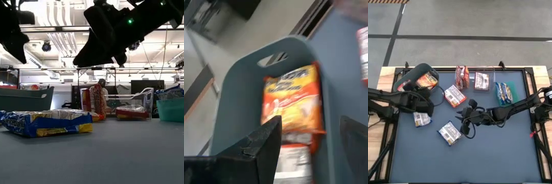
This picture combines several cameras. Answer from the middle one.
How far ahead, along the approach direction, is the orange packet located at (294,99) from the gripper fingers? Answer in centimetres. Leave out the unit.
14.8

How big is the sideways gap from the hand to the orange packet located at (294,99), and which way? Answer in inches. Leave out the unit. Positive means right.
-0.5

